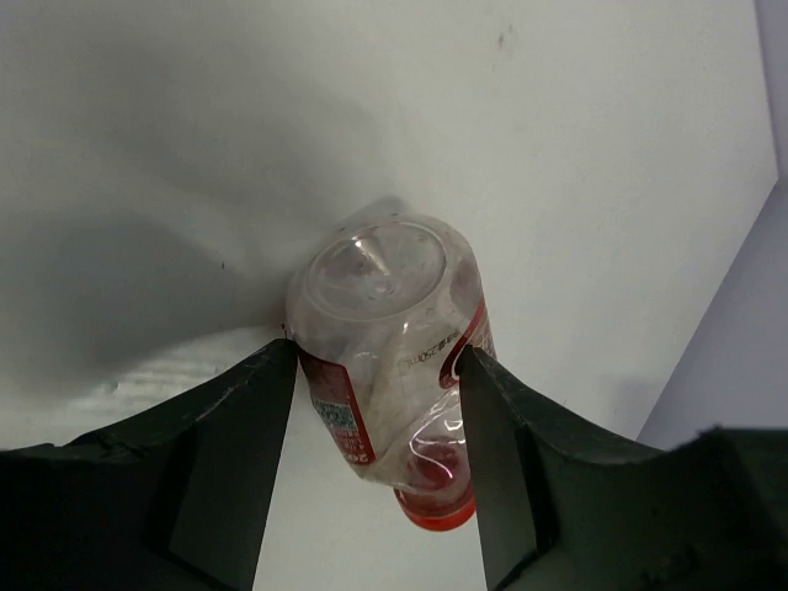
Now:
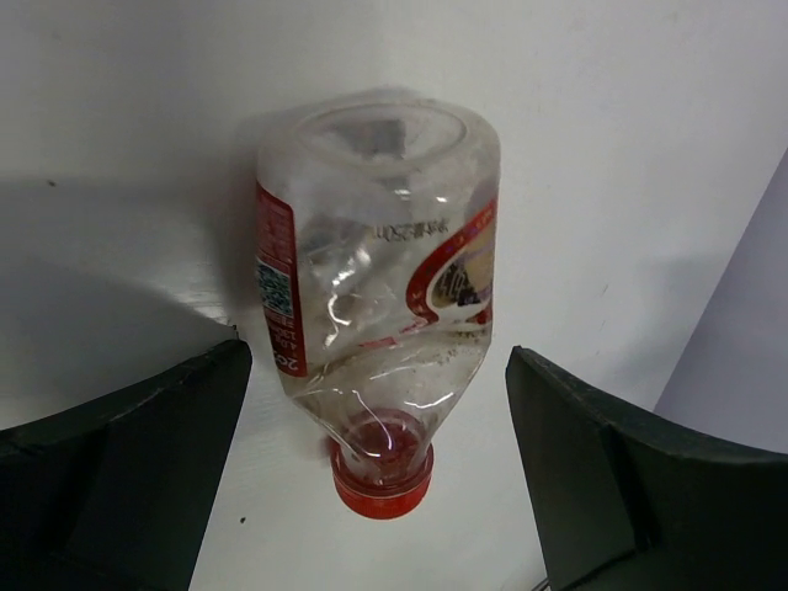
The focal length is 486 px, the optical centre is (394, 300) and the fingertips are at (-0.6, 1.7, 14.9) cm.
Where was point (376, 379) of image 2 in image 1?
[422, 430]
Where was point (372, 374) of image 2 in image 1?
[419, 429]
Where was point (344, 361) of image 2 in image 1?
[399, 434]
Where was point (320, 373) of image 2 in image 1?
[386, 453]
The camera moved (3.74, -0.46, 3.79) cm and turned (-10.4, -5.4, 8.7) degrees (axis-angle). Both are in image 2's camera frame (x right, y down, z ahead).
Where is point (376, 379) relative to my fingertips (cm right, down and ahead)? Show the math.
In image 1: (422, 430)
Lens distortion: small
Corrected for the turn = (422, 430) rotated by (10.4, 5.4, -8.7) degrees = (479, 331)
Parallax in x = 479 - 376 = 103 px
Pixels from centre = 479 - 394 = 85 px
Depth = (focal length · move right - pixels from centre · move ahead) / parallax = (486 · 3.74 - 85 · 3.79) / 103 = (1817.64 - 322.15) / 103 = 1495.49 / 103 = 14.5 cm
Right of the camera = (x - centre x) · depth / focal length = (376 - 394) · 14.5 / 486 = -0.5 cm
Down from the camera = (y - centre y) · depth / focal length = (379 - 300) · 14.5 / 486 = 2.4 cm
From the fingertips = (right, down, depth) - fingertips = (-0.5, 2.4, 14.5) - (-0.6, 1.7, 14.9) = (0.1, 0.7, -0.4) cm
Between the fingers? yes
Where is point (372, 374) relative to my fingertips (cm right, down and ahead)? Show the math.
In image 1: (419, 429)
Lens distortion: small
Corrected for the turn = (419, 429) rotated by (10.4, 5.4, -8.7) degrees = (476, 331)
Parallax in x = 476 - 372 = 104 px
Pixels from centre = 476 - 394 = 82 px
Depth = (focal length · move right - pixels from centre · move ahead) / parallax = (486 · 3.74 - 82 · 3.79) / 104 = (1817.64 - 310.78) / 104 = 1506.86 / 104 = 14.5 cm
Right of the camera = (x - centre x) · depth / focal length = (372 - 394) · 14.5 / 486 = -0.7 cm
Down from the camera = (y - centre y) · depth / focal length = (374 - 300) · 14.5 / 486 = 2.2 cm
From the fingertips = (right, down, depth) - fingertips = (-0.7, 2.2, 14.5) - (-0.6, 1.7, 14.9) = (-0.1, 0.5, -0.4) cm
Between the fingers? yes
